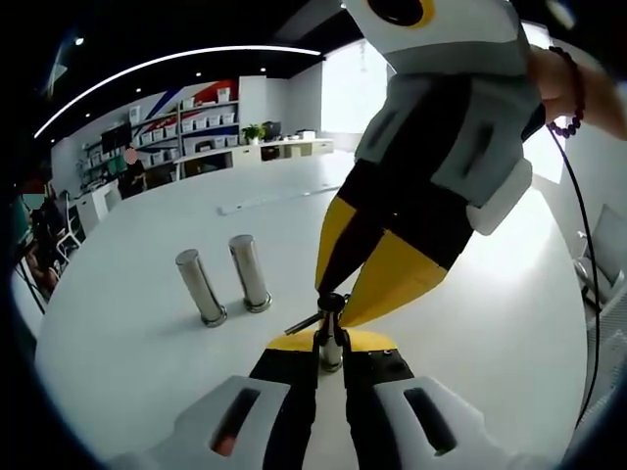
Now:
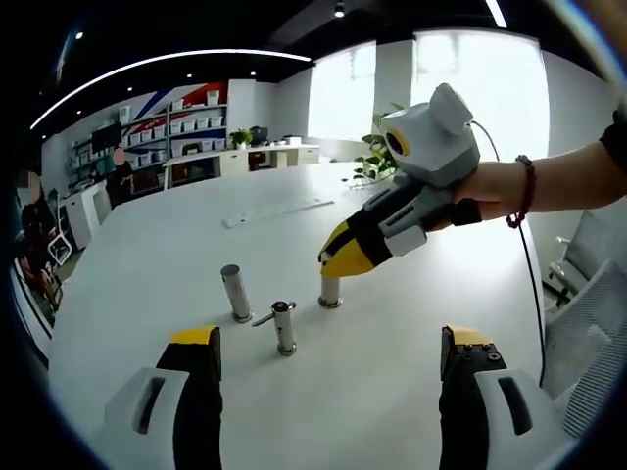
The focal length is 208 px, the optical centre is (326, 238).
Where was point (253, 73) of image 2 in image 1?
[263, 70]
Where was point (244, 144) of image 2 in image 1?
[256, 139]
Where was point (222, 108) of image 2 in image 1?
[234, 105]
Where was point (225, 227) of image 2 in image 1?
[220, 214]
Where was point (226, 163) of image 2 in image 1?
[239, 158]
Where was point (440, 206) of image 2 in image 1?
moved
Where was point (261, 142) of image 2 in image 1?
[274, 137]
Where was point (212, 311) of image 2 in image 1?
[186, 306]
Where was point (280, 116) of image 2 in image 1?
[293, 111]
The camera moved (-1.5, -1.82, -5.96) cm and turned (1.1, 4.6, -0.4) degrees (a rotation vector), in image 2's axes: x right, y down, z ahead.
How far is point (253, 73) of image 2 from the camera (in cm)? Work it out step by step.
Match in image 1: (263, 70)
Lens distortion: too large to triangulate
Estimated depth ≈ 396.4 cm
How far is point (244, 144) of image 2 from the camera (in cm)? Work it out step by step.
Match in image 1: (256, 139)
Lens distortion: too large to triangulate
Estimated depth ≈ 295.3 cm
